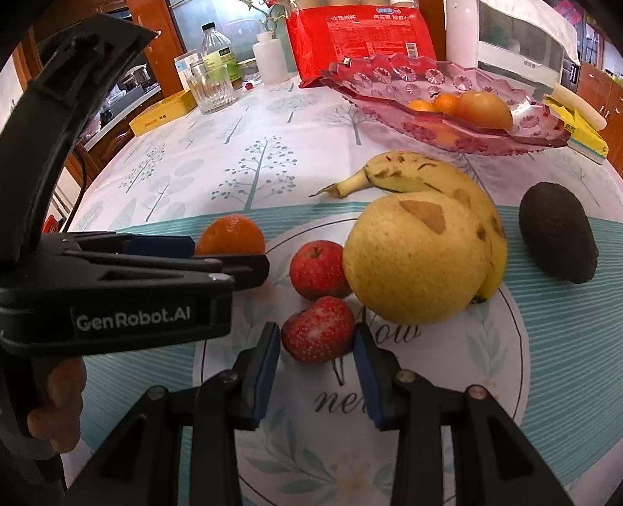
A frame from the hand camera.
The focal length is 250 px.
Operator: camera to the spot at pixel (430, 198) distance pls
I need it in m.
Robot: roughly 0.108m
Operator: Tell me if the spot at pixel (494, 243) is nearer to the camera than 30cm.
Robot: yes
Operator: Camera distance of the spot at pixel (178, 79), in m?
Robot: roughly 0.504m
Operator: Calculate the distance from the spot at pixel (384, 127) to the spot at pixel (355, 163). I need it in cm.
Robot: roughly 8.4cm
